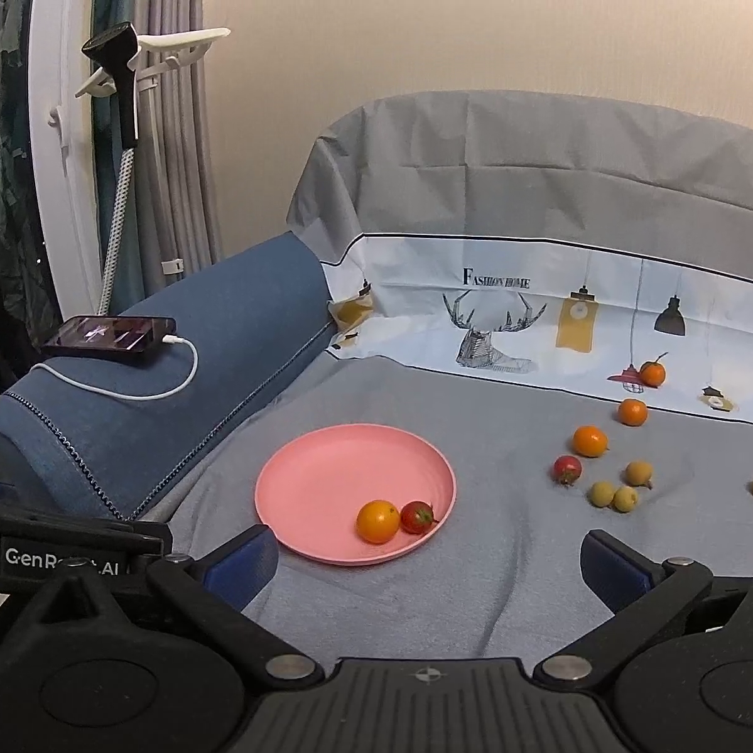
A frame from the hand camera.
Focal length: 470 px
The red tomato at 415,517 from the pink plate at 314,486, distance, in m? Answer: Roughly 0.122 m.
Kindly provide the distance between the phone at 87,335 and the blue armrest at 73,451. In m, please. Answer: Roughly 0.160 m.
Could you tell me whether the orange fruit at 377,522 would fit into a gap 0.087 m wide? Answer: Yes.
Farther one, the blue armrest or the phone at 87,335? Answer: The phone.
